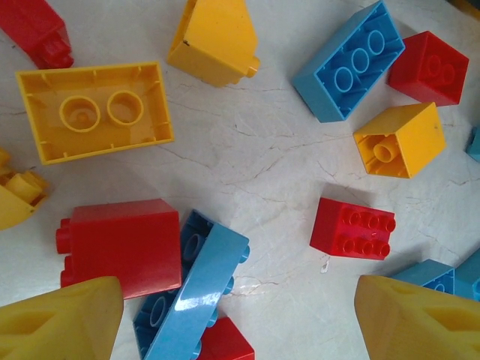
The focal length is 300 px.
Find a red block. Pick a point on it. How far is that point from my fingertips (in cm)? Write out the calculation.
Where the fingertips would meet: at (238, 292), depth ~ 9.3 cm
Red block: at (124, 244), depth ~ 10.7 cm
Forward = object depth - fingertip depth = 10.7 - 9.3 = 1.4 cm
Right of the fingertips ~ -4.2 cm
Down from the fingertips ~ -1.2 cm
Total distance = sqrt(forward**2 + right**2 + down**2) = sqrt(1.4**2 + (-4.2)**2 + (-1.2)**2) = 4.6 cm
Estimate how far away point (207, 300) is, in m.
0.124
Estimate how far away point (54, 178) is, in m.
0.123
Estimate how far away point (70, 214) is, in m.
0.127
